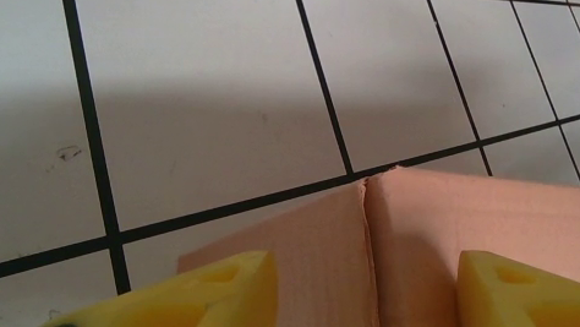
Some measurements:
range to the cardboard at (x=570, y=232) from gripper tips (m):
0.061
